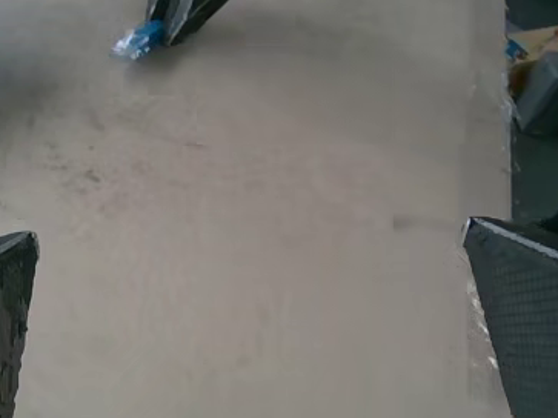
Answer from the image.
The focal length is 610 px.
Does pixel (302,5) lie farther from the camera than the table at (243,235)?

yep

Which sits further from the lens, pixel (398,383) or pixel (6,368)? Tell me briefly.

Pixel (398,383) is deeper.

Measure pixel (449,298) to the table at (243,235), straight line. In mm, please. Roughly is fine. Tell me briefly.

Around 80 millimeters, point to point.

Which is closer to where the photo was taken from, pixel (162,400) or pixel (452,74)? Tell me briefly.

Closer: pixel (162,400)

